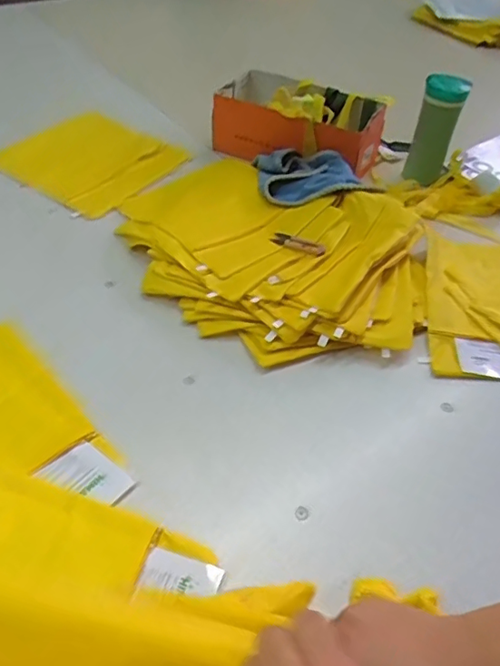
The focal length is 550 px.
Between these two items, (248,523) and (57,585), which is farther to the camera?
(248,523)

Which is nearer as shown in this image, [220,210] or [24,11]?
[220,210]

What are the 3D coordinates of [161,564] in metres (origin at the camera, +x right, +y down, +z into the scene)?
(-0.085, 0.224, 0.531)

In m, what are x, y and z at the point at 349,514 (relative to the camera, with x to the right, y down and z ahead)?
(0.109, 0.198, 0.599)

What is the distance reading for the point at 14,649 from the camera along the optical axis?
29.6cm

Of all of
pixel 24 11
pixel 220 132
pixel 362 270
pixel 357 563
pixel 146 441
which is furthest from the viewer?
pixel 24 11

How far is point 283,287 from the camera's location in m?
0.768

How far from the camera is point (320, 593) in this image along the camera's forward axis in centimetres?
53.9

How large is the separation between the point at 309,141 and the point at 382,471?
2.003ft

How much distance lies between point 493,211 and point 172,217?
61.7cm

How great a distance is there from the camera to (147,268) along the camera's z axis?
2.702 feet

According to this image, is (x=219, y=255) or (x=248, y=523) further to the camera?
(x=219, y=255)

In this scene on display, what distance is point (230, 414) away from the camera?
26.10 inches

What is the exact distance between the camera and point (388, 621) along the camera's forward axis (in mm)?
343

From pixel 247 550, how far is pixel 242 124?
2.542 feet

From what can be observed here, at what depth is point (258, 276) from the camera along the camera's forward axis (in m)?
0.787

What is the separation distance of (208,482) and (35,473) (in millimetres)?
185

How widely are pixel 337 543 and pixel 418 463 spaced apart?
15.3cm

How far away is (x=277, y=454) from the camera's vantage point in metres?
0.628

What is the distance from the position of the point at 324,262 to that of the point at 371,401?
23.9 cm

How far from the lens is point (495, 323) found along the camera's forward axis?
2.668 ft

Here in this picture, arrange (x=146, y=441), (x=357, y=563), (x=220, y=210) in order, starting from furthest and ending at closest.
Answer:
1. (x=220, y=210)
2. (x=146, y=441)
3. (x=357, y=563)

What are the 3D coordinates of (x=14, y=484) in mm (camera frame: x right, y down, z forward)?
(-247, 158, 577)
